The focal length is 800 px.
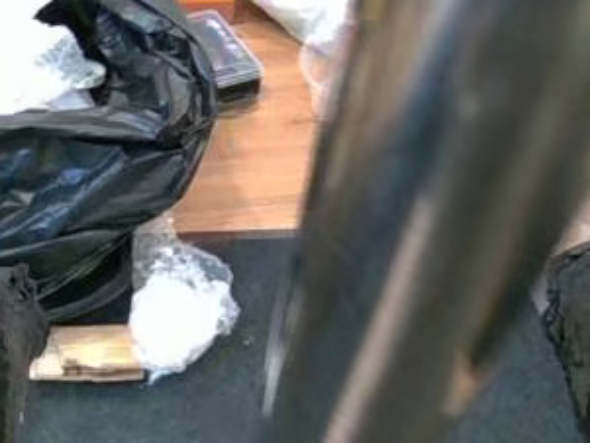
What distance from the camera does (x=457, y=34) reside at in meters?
0.072

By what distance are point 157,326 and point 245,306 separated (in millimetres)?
113

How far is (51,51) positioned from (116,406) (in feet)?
0.989

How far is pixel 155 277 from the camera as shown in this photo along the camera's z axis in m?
0.696

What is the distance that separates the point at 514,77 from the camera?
72 mm

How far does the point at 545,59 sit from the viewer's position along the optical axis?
7.0 centimetres

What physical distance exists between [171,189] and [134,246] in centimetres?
8.7

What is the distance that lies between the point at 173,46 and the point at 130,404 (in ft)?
0.998

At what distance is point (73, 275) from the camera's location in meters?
0.663

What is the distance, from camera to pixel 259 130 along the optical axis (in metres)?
0.944

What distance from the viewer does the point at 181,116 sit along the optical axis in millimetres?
626

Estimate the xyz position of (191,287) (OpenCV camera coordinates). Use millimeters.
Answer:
(-91, 58, 689)

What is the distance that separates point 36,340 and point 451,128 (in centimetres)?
5.9

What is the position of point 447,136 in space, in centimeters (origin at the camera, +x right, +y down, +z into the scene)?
(1.4, -0.8, 7.6)

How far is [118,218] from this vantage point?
25.46 inches

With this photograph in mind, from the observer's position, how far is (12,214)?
0.627m

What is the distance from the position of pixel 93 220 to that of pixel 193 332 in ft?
0.408

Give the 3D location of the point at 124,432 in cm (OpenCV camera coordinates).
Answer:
(-14.1, 17.5, 64.8)
